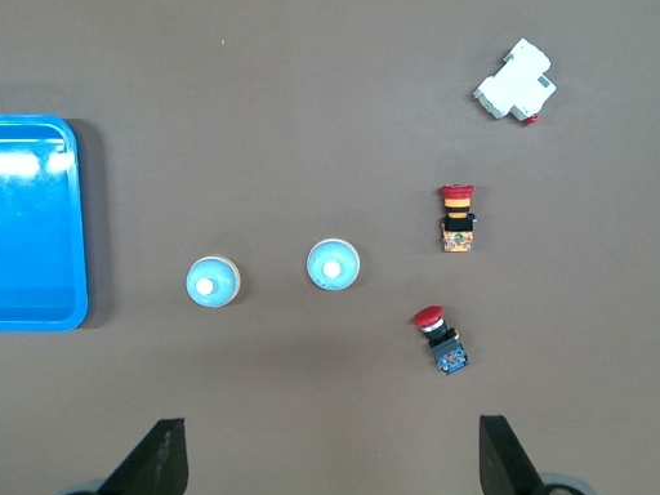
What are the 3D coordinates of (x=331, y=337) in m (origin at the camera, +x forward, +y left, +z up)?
(0.635, -0.003, -0.113)

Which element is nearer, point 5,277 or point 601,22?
point 601,22

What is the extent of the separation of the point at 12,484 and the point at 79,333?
241mm

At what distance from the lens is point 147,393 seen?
0.672 meters

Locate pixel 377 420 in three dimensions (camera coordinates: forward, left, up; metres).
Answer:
(0.642, -0.061, -0.224)

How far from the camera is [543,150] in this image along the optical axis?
0.576 metres

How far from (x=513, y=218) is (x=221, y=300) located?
1.206 feet

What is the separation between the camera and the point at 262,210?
625 mm

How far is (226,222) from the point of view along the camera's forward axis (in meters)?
0.632

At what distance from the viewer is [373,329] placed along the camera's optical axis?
2.058 ft

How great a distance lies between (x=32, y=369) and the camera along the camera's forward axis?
27.01 inches

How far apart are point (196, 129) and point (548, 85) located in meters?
0.416

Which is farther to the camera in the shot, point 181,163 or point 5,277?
point 5,277

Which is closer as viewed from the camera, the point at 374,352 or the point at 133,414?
the point at 374,352

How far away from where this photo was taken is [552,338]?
0.603 m

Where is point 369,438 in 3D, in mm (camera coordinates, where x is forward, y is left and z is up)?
(646, -52, -249)

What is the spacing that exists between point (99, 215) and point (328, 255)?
298 millimetres

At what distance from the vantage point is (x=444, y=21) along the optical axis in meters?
0.572

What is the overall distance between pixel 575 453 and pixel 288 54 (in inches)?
24.21

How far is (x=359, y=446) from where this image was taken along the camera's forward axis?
25.54 inches

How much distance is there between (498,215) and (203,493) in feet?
1.747
